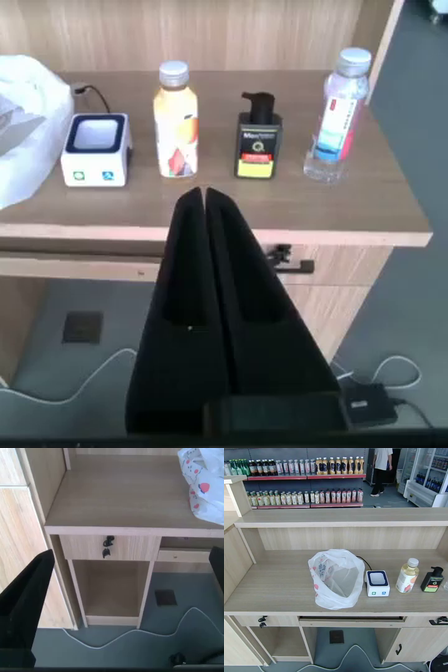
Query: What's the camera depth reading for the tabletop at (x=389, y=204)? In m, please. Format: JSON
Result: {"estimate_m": 0.634}
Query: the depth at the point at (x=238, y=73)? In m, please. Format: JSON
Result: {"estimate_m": 0.898}
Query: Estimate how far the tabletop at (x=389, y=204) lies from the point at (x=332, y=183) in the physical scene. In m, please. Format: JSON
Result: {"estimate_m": 0.085}
